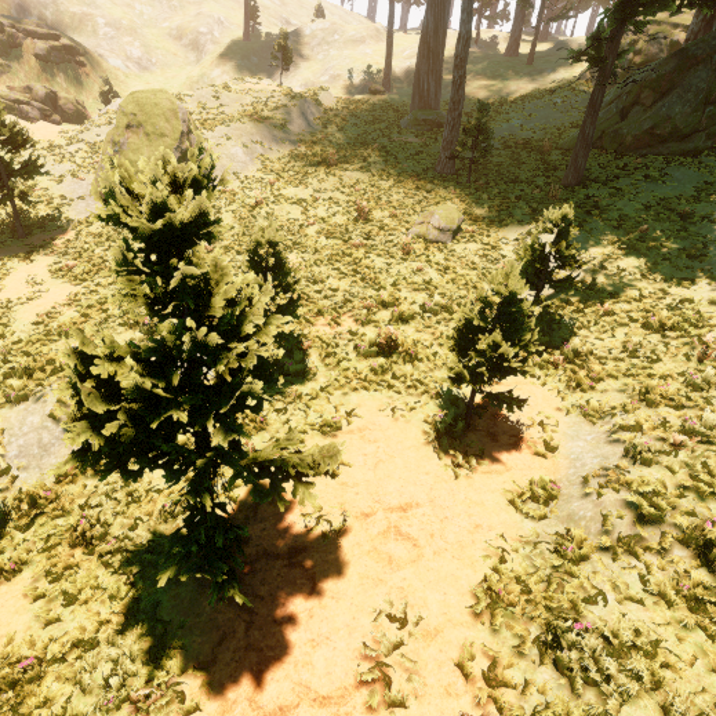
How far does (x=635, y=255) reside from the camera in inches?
577

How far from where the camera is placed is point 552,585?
670cm

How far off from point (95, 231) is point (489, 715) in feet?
68.1

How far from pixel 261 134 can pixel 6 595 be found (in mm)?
23611

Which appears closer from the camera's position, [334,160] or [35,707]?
[35,707]

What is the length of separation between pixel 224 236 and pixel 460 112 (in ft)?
43.9

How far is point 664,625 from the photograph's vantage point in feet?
19.3

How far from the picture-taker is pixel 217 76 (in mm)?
43928

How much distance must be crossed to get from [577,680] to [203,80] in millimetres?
53431

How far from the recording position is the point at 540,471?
8841mm

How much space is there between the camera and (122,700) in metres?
5.64

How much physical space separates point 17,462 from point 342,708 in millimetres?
7740

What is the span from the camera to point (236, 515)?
26.2ft

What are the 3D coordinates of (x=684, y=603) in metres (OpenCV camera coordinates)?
(4.33, 3.25, 6.14)

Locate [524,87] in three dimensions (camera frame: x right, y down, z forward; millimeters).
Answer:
(12630, -20592, 33294)

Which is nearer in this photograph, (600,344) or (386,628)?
(386,628)

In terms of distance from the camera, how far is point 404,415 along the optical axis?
10.0 meters

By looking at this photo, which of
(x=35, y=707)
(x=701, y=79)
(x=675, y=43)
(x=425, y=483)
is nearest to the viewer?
(x=35, y=707)

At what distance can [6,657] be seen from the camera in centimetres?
610

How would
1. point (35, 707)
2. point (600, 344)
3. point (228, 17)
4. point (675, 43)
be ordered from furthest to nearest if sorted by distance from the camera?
point (228, 17) → point (675, 43) → point (600, 344) → point (35, 707)

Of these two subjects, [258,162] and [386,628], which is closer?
[386,628]

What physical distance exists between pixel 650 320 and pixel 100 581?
1364cm

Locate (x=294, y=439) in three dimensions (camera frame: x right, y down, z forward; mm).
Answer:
(-952, 1196, 6563)
